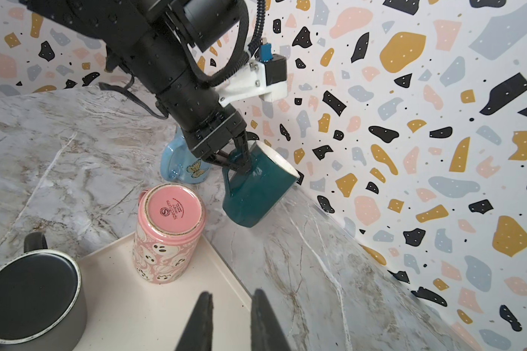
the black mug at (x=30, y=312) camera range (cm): 23
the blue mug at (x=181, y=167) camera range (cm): 48
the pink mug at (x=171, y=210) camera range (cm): 32
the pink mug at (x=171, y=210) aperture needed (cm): 7
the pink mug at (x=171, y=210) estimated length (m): 0.13
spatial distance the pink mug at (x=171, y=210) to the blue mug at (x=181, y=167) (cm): 16
